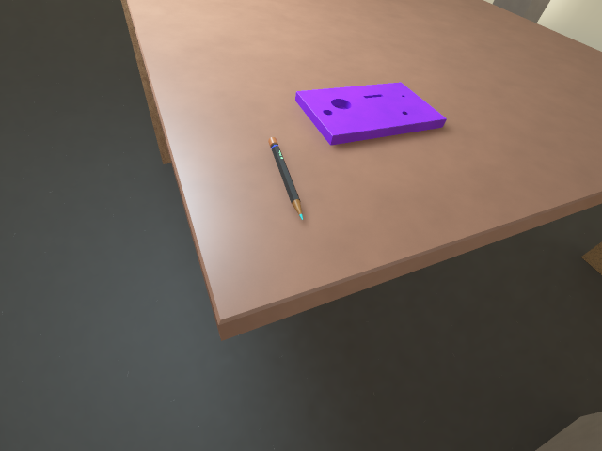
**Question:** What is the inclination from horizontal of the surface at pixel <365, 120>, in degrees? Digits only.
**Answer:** 0

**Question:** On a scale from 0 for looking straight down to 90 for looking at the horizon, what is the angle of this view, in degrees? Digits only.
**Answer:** 42

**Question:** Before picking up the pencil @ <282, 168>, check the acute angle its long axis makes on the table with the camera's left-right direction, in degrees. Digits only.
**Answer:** 74

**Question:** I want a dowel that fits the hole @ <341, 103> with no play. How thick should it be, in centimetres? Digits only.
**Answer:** 2.4

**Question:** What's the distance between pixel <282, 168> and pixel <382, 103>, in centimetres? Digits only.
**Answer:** 18.1

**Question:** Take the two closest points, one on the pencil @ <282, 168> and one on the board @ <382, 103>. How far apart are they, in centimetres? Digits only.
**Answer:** 5.5

